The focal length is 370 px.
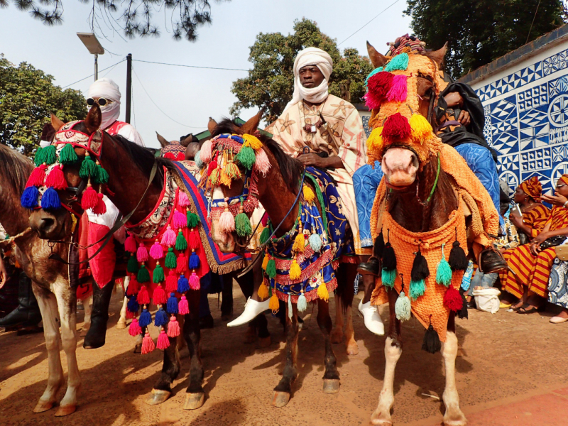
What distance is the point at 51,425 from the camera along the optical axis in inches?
115

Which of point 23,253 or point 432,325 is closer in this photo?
point 432,325

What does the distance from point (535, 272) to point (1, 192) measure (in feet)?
22.5

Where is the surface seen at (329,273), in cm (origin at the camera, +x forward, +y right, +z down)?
(327, 41, 54)

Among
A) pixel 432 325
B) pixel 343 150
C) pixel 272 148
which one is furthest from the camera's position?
pixel 343 150

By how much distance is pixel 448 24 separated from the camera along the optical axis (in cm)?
1875

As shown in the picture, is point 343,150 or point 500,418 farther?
point 343,150

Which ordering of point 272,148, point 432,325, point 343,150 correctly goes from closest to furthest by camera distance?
1. point 432,325
2. point 272,148
3. point 343,150

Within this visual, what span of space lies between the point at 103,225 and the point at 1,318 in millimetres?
3279

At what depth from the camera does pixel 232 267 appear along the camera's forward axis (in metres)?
3.41

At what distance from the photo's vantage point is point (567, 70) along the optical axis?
6145 mm

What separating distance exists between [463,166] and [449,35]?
65.3 ft

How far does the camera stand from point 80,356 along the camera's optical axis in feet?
14.7

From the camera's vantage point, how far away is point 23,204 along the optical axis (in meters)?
2.64

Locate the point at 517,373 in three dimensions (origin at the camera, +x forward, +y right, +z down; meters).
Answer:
(3.46, 2.22, 1.52)

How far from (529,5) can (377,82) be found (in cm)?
1946

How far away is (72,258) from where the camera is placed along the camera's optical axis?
324 centimetres

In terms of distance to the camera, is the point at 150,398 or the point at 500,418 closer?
the point at 500,418

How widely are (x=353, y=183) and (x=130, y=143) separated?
2178 mm

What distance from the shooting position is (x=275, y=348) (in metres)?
4.63

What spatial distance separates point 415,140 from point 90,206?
7.53 ft

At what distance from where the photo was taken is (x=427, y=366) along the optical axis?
374 centimetres

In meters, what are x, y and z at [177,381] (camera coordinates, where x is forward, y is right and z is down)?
(3.72, -1.09, 1.72)
